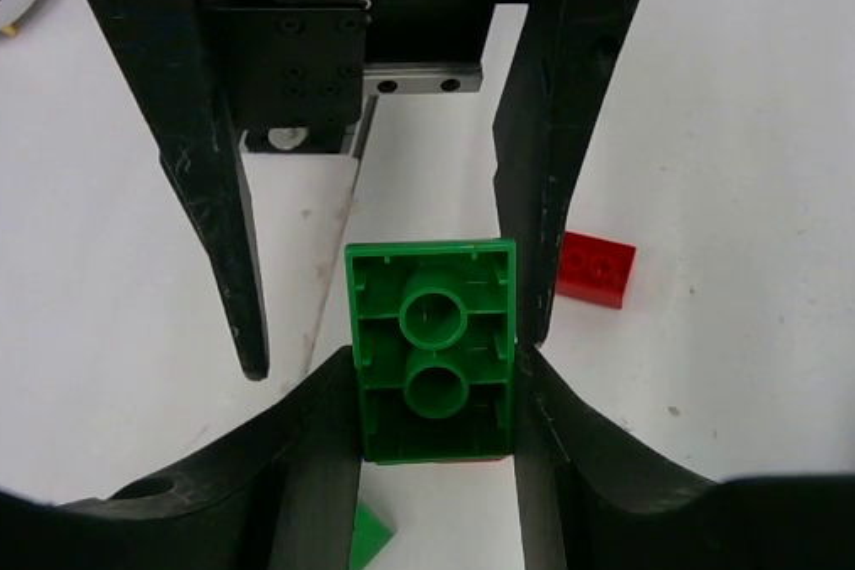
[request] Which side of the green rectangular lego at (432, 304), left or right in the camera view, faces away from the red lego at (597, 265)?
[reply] left
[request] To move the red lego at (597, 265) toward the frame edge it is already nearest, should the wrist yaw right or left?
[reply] left
